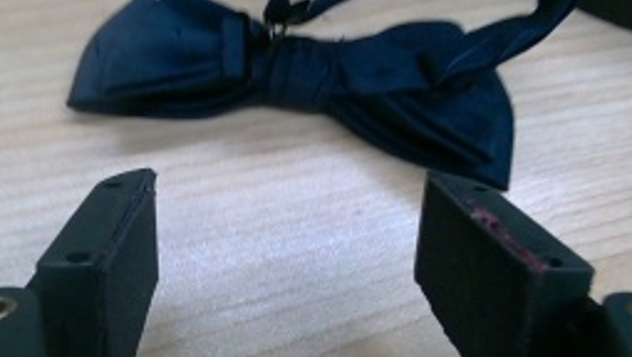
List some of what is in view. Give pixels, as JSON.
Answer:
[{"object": "bow tie", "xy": [296, 85]}]

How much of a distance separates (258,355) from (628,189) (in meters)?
0.11

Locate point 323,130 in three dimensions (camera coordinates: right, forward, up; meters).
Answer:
(0.001, 0.149, 0.013)

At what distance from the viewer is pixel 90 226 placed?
2.88 inches

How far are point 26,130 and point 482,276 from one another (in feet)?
0.37

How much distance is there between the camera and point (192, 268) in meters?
0.12

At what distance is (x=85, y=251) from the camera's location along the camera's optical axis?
0.217 ft

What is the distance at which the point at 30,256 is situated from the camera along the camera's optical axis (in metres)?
0.11

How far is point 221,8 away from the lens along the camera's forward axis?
0.14 metres

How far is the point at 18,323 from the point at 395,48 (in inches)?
4.52

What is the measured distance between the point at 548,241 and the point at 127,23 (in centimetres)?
11.3

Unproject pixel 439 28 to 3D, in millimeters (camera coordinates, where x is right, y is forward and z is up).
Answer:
(33, 155, 41)

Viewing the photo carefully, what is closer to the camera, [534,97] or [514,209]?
[514,209]

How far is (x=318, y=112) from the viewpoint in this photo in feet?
0.50

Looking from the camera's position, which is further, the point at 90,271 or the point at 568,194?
the point at 568,194

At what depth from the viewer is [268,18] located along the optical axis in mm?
136

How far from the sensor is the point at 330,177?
0.14m

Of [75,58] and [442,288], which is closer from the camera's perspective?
[442,288]
